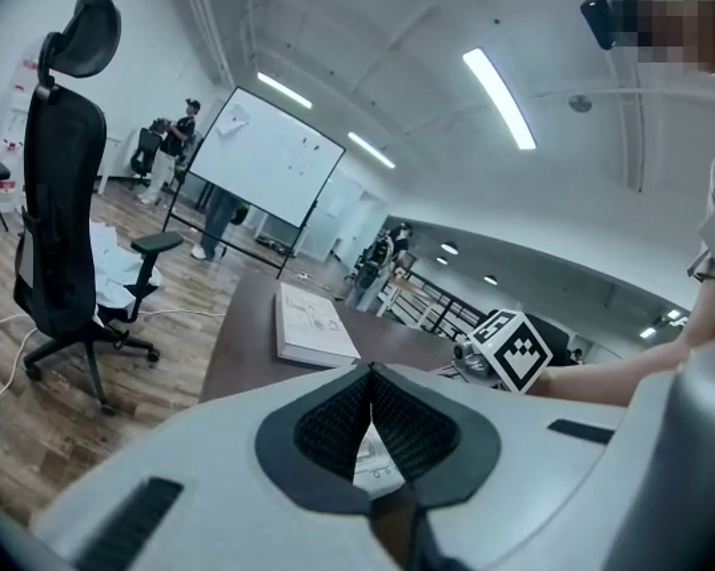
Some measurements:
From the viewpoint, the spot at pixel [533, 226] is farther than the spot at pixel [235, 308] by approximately 1.8 m.
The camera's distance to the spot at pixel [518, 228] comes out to 2.4 m.
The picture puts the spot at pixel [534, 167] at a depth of 2.3 m.
